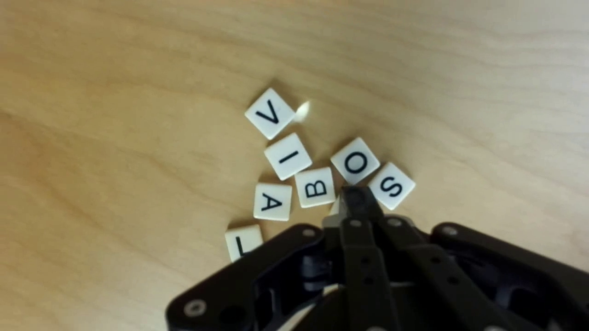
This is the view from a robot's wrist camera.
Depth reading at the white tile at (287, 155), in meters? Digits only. 0.169
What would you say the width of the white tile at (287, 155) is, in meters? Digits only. 0.019
